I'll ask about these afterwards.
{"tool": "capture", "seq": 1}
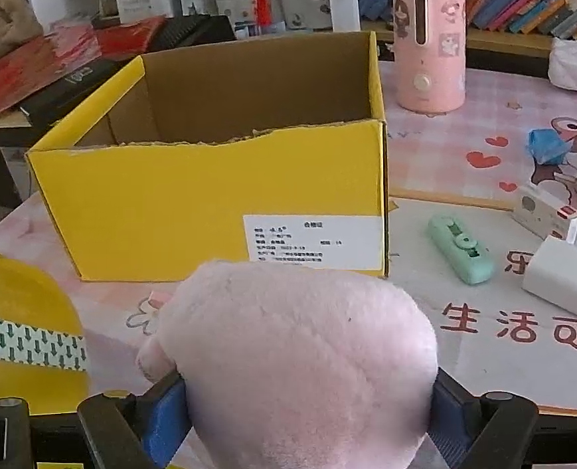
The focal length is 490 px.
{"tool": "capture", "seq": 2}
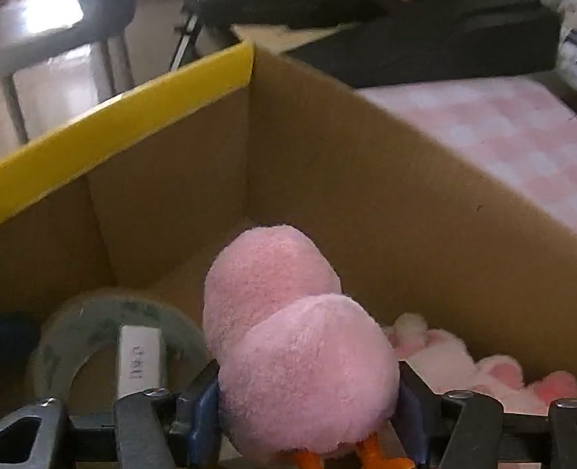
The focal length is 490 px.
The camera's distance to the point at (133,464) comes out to 67 millimeters.
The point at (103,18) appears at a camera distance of 1182 millimeters.
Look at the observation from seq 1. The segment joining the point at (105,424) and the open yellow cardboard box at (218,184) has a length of 232 millimeters.
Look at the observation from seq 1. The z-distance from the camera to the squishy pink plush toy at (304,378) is 109 millimeters.
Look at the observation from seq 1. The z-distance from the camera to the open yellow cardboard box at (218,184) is 302 millimeters.
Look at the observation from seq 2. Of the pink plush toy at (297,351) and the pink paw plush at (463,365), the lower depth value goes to the pink plush toy.
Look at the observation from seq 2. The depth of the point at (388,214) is 214 millimeters.
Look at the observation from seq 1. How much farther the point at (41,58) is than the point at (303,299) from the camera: 731 millimeters.
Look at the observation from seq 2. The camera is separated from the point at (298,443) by 104 millimeters.
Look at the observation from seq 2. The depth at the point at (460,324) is 208 millimeters.
